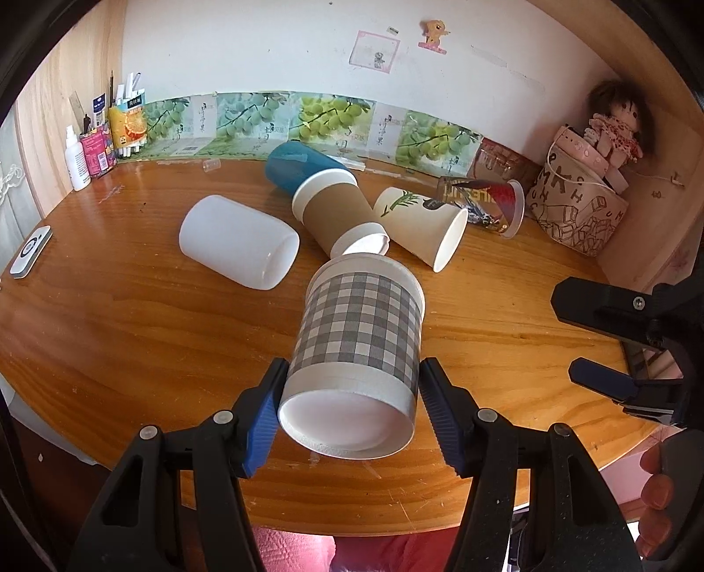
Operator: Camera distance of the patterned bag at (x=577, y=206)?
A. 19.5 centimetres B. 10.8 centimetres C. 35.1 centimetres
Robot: C.
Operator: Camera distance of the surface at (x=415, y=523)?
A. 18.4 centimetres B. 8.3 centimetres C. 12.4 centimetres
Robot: C.
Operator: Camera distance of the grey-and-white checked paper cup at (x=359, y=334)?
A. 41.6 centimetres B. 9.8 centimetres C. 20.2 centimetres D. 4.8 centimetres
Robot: B.
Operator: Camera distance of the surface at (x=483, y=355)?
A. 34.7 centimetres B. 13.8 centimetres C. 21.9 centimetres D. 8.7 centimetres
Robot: C.
